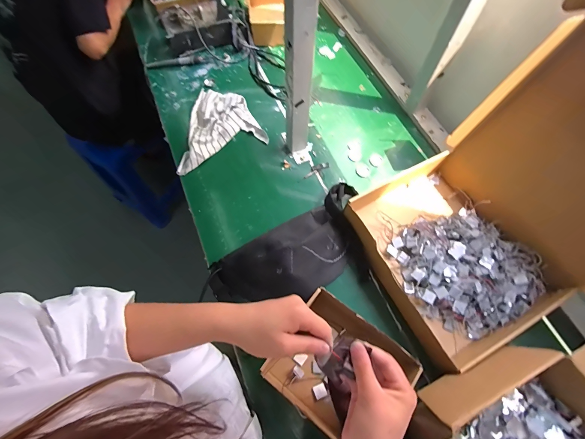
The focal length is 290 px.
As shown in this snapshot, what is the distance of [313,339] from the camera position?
305mm

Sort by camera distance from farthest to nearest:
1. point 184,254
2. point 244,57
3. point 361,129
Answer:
point 184,254
point 244,57
point 361,129

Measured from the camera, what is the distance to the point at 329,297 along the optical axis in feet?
1.700

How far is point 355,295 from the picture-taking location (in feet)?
1.949

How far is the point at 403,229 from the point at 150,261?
57.64 inches

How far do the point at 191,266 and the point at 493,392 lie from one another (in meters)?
1.551

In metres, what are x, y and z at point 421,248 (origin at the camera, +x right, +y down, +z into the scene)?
(0.263, 0.059, 0.593)

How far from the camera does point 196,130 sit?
733 mm

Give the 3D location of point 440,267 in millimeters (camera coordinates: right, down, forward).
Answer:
(291, 95, 567)

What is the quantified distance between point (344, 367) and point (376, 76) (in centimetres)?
82.0

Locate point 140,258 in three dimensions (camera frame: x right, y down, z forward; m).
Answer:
(-0.866, 0.222, 1.649)

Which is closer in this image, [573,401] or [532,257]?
[573,401]

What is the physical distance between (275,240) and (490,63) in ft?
1.987

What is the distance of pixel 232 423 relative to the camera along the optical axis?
37.5cm

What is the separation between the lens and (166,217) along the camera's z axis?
1.551 metres

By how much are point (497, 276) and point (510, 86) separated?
344 millimetres

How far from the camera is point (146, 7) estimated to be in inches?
44.18

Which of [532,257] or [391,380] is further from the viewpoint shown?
[532,257]

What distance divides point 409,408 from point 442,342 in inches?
12.47

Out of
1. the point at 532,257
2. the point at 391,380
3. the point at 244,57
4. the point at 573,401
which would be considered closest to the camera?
the point at 391,380

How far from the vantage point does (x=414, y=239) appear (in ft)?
2.006

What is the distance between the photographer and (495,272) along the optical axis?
0.547m
